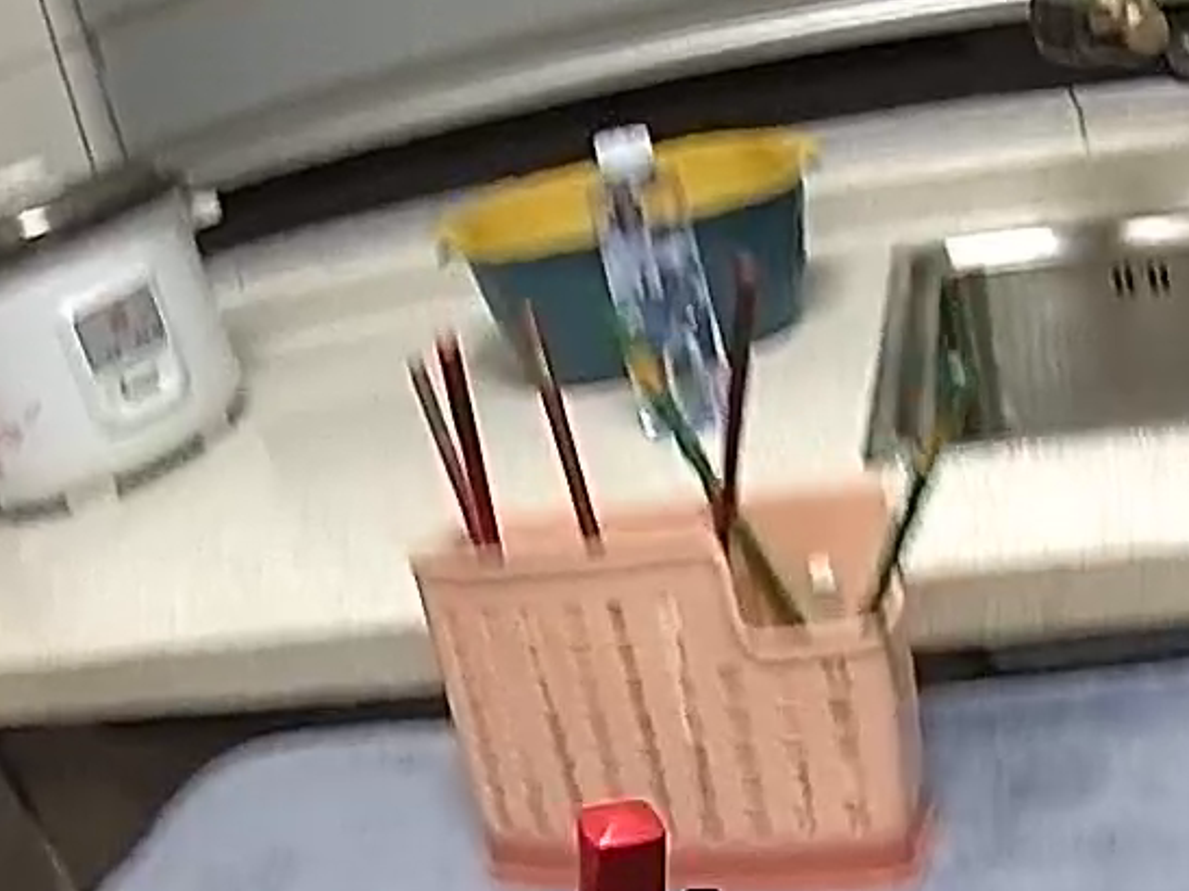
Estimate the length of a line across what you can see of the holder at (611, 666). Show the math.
True span ≈ 18.4 cm
Edges: (455, 725), (914, 679)
Span in the image = √((914 - 455)² + (725 - 679)²) = 461 px
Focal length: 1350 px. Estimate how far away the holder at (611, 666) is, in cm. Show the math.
Depth = focal length · true span / span in the image = 1350 · 18.4 / 461 = 53.9 cm
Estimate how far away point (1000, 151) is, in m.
1.048
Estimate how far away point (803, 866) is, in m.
0.507
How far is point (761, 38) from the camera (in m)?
1.074
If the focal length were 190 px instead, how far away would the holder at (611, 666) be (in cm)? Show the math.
Depth = focal length · true span / span in the image = 190 · 18.4 / 461 = 7.6 cm
